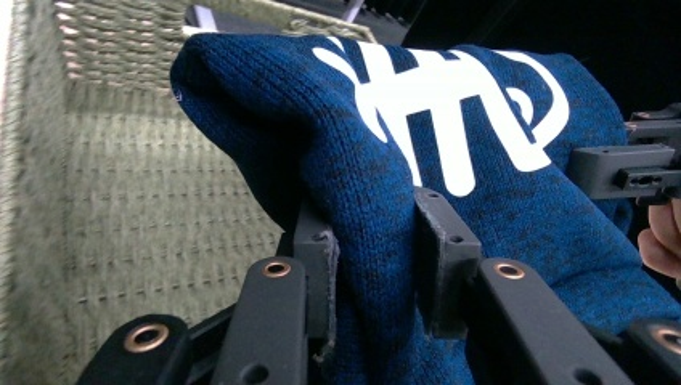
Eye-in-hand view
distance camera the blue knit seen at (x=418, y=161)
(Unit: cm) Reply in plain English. Relative to the camera, the blue knit seen at (x=418, y=161) sits at a depth of 12.3 centimeters.
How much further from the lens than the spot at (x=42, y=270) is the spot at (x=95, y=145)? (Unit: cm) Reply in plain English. The depth of the spot at (x=95, y=145) exceeds that of the spot at (x=42, y=270) by 11.5 centimeters.
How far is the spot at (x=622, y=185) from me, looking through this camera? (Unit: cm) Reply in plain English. From the lens, the spot at (x=622, y=185) is about 15.4 centimeters away.
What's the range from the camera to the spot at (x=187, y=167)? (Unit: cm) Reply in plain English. The spot at (x=187, y=167) has a depth from the camera of 29.9 centimeters.
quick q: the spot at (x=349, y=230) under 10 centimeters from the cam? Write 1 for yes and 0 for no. 1
